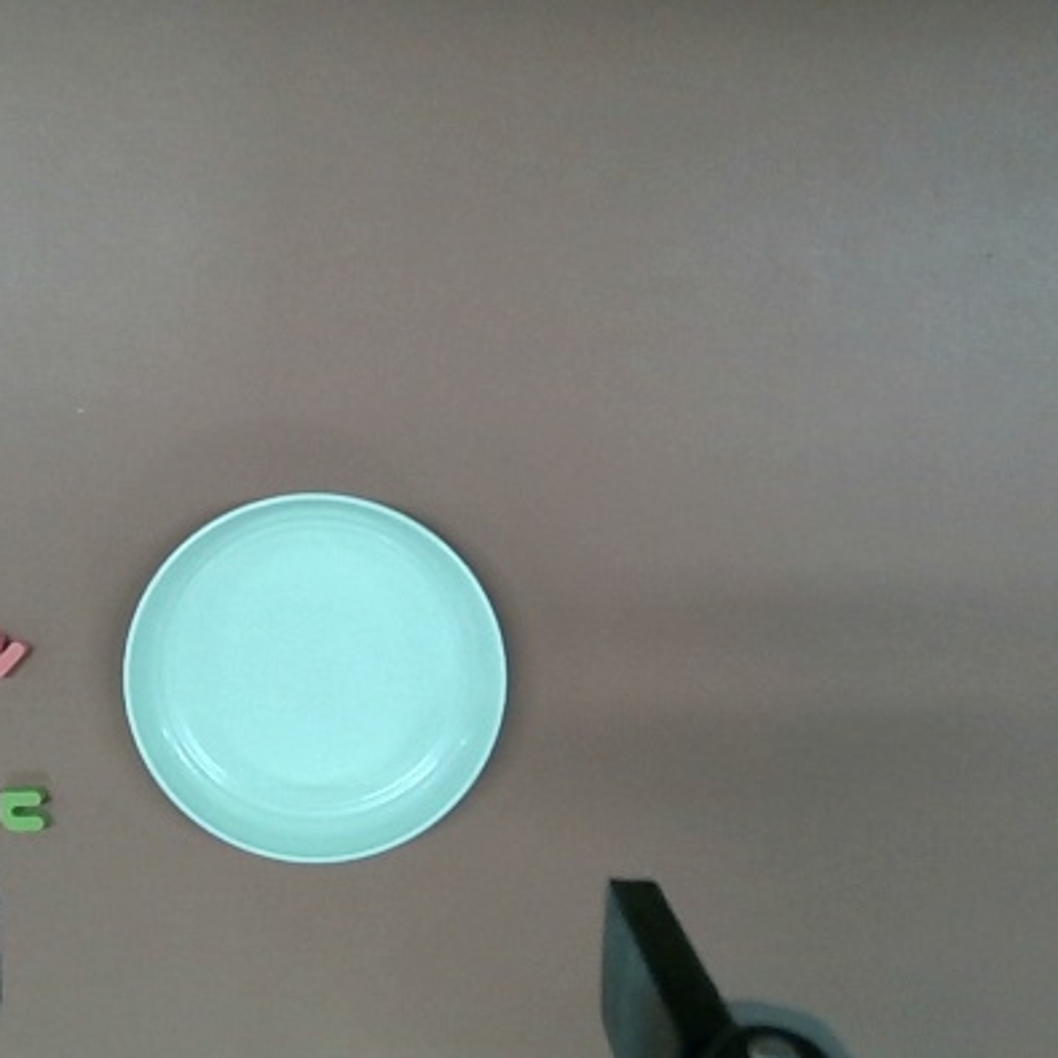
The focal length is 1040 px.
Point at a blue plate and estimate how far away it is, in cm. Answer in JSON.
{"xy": [314, 670], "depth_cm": 56.1}
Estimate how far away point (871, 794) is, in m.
0.575
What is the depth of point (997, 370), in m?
0.543
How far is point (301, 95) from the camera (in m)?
0.524
